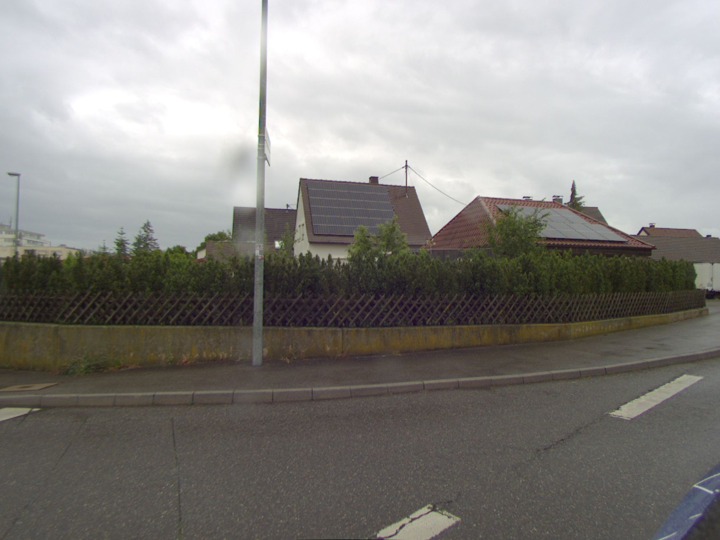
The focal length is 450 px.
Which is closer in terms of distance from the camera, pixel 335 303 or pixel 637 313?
pixel 335 303

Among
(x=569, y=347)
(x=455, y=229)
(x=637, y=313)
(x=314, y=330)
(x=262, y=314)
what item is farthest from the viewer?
(x=455, y=229)

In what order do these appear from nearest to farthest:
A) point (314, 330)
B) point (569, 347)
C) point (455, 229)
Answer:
point (314, 330)
point (569, 347)
point (455, 229)

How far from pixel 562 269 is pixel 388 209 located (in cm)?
2402

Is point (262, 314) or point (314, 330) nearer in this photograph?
point (262, 314)

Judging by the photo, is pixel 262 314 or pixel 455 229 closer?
pixel 262 314

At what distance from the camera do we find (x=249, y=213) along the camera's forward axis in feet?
172

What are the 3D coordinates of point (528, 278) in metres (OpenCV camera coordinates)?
(3.43, 0.17, 9.22)

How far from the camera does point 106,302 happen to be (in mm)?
7785

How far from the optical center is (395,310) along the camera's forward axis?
8395mm

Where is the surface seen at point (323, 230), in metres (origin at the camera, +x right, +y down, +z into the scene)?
(-2.50, -2.60, 30.50)

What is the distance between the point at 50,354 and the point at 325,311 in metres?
4.83

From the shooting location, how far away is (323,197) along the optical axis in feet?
107

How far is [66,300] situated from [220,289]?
106 inches

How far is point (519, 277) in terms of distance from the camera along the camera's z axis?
30.6ft

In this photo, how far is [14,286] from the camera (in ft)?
27.3

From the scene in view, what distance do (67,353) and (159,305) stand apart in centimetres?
170

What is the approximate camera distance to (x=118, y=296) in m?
7.75

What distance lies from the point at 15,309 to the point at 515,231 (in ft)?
41.8

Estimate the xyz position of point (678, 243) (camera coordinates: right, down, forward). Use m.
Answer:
(25.41, -2.08, 36.24)

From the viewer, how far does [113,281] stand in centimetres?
787

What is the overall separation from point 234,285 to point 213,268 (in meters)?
0.82

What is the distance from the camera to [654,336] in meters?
9.69
